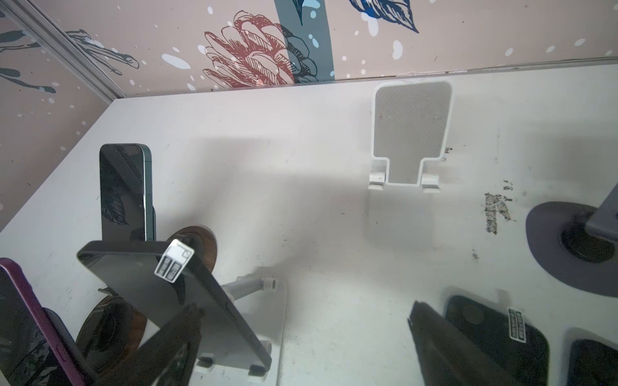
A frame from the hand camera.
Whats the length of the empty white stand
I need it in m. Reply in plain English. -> The object referred to as the empty white stand is roughly 0.095 m long.
